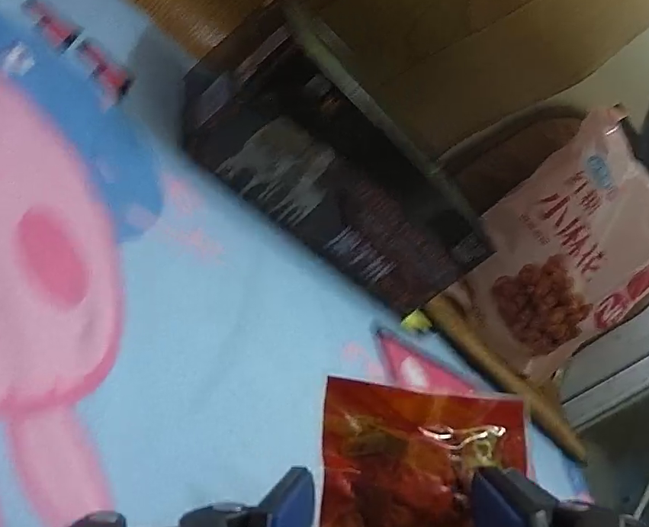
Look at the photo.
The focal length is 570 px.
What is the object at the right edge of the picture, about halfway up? It is a pale pink snack bag with Chinese writing and a picture of brown snack pieces.
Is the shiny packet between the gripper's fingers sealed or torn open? It looks sealed, as far as can be seen.
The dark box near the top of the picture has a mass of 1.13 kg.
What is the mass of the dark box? 1.13 kg
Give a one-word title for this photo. Snacks
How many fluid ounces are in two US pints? 32 fluid ounces
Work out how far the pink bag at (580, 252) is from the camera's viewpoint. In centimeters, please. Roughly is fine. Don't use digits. Forty-seven centimetres
